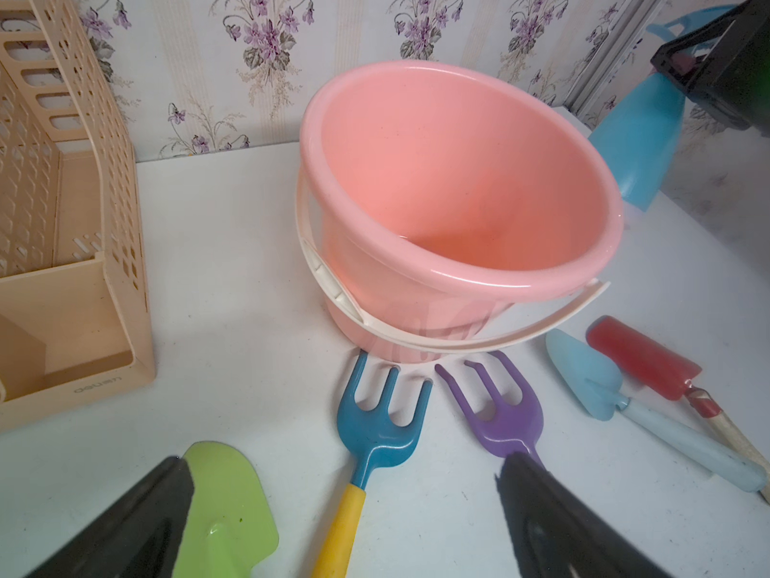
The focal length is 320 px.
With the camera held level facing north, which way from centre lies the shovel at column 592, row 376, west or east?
east

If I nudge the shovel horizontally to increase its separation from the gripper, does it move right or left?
right

